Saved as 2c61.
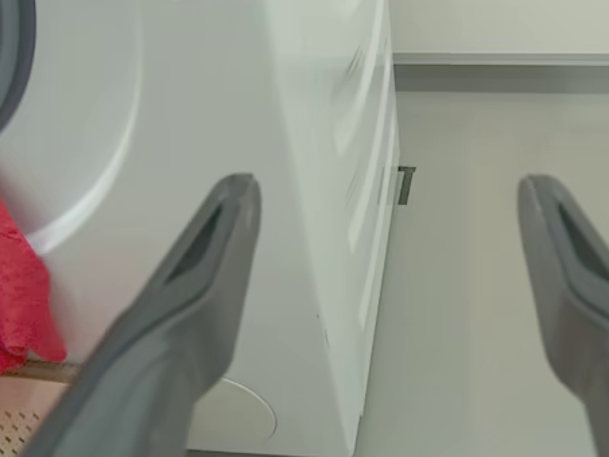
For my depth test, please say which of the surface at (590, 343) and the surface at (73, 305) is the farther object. the surface at (73, 305)
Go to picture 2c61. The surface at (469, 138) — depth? around 914 millimeters
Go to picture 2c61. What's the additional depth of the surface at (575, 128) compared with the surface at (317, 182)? around 506 millimeters
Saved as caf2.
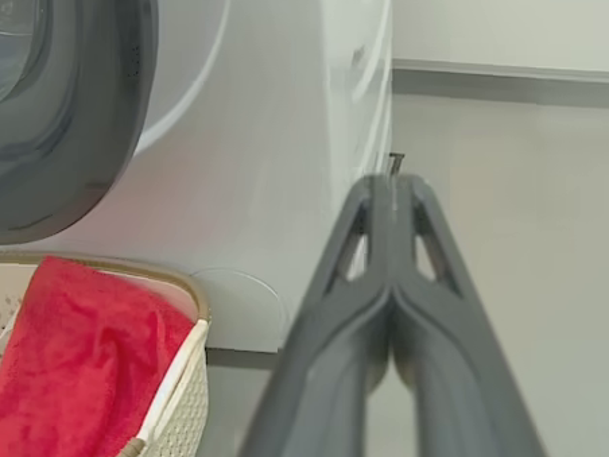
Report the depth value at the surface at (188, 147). around 530 millimeters
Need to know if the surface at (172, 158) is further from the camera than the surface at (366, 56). no
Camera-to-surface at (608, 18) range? around 973 millimeters
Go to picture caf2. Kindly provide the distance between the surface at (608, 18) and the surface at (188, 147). around 766 millimeters
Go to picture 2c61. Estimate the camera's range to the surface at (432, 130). around 944 millimeters
